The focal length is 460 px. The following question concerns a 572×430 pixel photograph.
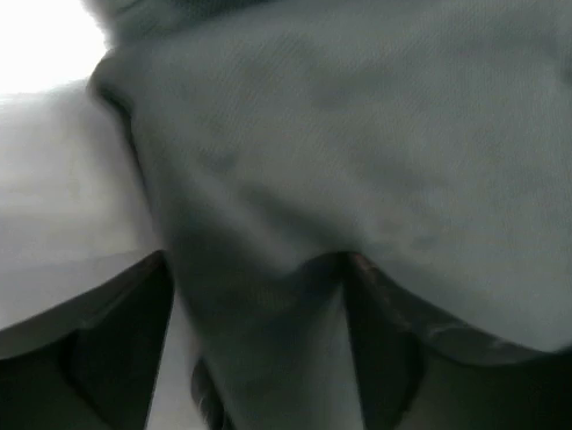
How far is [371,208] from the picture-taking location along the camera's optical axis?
0.483 ft

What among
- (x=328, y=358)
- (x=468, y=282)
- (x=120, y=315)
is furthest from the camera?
(x=468, y=282)

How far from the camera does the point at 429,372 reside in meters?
0.065

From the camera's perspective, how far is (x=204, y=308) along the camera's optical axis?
0.133m

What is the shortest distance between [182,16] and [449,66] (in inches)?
3.29

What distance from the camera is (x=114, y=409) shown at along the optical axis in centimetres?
9.5

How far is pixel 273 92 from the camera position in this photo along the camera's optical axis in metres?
0.126

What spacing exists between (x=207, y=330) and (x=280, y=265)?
0.094 ft

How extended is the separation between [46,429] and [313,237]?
3.49 inches

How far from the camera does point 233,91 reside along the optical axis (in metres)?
0.122

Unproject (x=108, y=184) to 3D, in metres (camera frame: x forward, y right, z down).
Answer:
(0.140, -0.055, -0.010)

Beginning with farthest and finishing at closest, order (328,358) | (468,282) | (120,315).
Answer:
(468,282) > (328,358) > (120,315)

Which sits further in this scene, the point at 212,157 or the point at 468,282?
the point at 468,282

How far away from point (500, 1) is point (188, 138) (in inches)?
4.19

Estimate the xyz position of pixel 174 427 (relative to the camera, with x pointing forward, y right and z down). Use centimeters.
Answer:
(16.9, -4.2, 7.9)

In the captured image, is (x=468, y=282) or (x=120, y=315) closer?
(x=120, y=315)

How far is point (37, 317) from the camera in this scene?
0.089 m

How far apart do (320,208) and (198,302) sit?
0.046 m

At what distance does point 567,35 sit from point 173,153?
0.139m

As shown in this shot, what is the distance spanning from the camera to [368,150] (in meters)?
0.142

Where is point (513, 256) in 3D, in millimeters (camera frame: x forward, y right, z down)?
(175, 87, 16)

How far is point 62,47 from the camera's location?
127mm

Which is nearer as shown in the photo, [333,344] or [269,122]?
[269,122]
